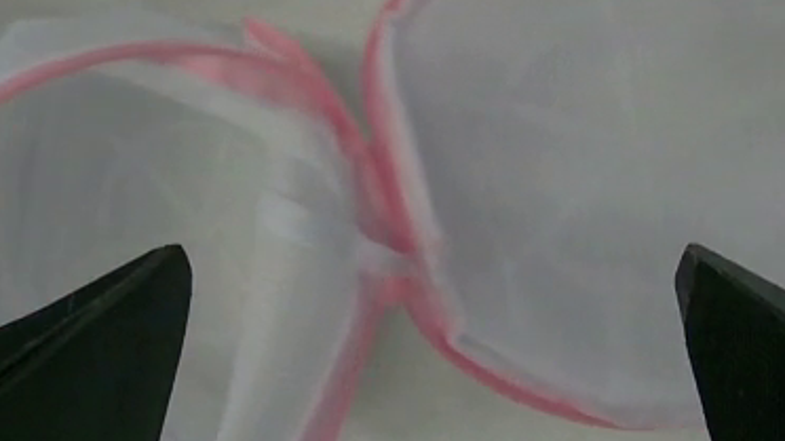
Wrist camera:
Do you agree or disagree: the gripper isn't to the right of the lid in the wrist camera image. Return JSON. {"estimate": "agree"}
Because of the bag at (104, 231), which side of the frame is the safe lane, right or left? Return JSON. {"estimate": "right"}
